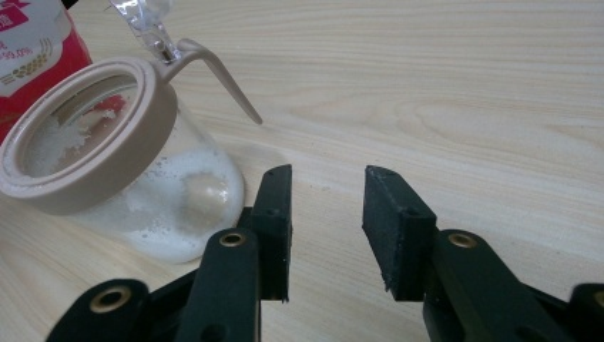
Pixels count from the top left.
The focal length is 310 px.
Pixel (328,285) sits 15.6 centimeters from the camera.
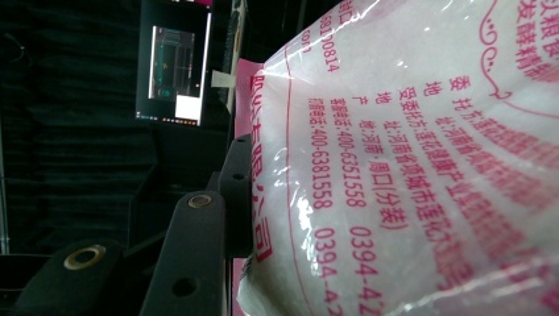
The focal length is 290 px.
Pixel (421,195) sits 7.9 centimeters from the camera.
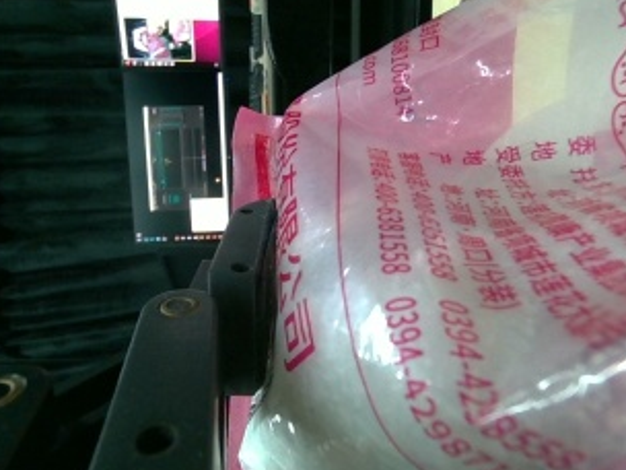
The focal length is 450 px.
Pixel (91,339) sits 222.0 centimeters from the camera.
